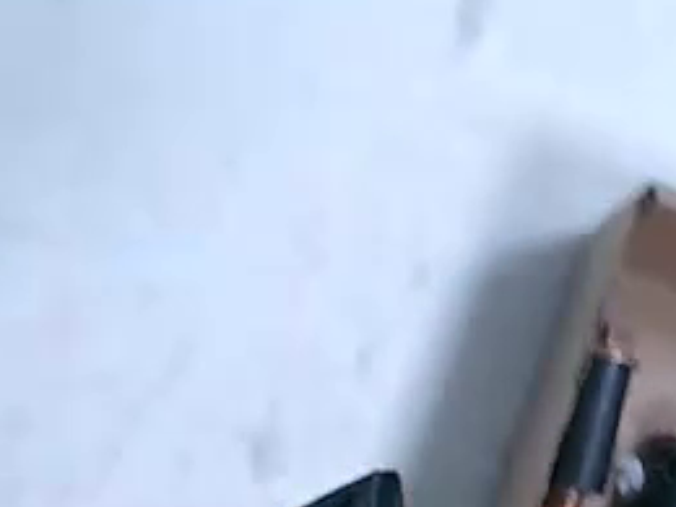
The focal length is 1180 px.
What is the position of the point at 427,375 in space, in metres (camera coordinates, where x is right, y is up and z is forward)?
(0.023, -0.032, 0.308)

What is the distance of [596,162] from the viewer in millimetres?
322

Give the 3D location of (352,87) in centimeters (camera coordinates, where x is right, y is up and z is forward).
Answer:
(0.4, 4.5, 32.0)

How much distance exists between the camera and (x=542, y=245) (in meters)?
0.317

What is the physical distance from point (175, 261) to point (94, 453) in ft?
0.171

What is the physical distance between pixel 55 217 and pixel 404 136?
3.64 inches

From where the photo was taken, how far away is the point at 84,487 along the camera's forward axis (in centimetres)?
29.7

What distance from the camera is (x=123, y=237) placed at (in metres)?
0.308

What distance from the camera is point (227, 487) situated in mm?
299

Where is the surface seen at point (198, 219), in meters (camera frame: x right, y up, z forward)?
(-0.036, 0.009, 0.311)

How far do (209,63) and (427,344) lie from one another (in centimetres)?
9.4

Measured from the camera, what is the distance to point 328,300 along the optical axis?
30.9cm

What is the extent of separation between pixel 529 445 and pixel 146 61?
141 mm

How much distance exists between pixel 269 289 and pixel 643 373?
103mm

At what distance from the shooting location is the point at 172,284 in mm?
307

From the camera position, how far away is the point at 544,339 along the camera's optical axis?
31.2cm

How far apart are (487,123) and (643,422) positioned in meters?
0.092

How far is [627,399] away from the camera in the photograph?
1.025 feet
